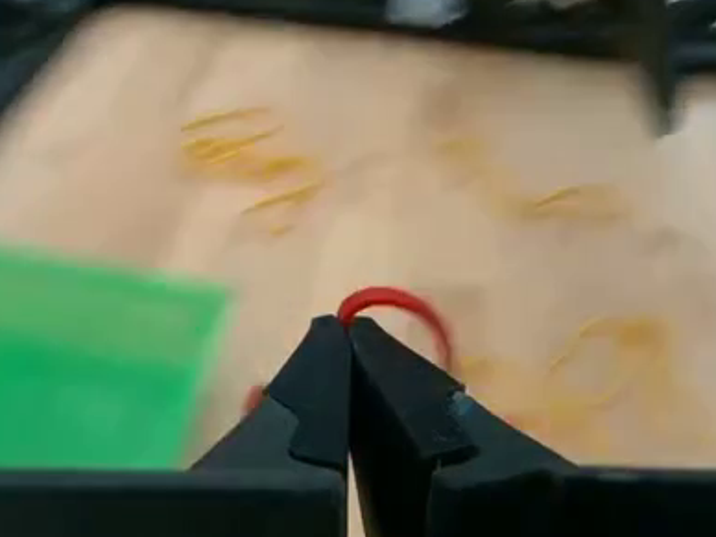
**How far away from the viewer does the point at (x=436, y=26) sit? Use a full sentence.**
The point at (x=436, y=26) lies at roughly 537mm from the camera.

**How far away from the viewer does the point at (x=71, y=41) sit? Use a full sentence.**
The point at (x=71, y=41) lies at roughly 486mm from the camera.

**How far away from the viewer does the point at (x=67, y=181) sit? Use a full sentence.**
The point at (x=67, y=181) lies at roughly 377mm from the camera.

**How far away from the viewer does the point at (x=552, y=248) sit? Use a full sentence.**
The point at (x=552, y=248) lies at roughly 389mm from the camera.

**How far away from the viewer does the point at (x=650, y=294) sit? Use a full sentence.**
The point at (x=650, y=294) lies at roughly 373mm from the camera.

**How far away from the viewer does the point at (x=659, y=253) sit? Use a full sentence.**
The point at (x=659, y=253) lies at roughly 397mm from the camera.

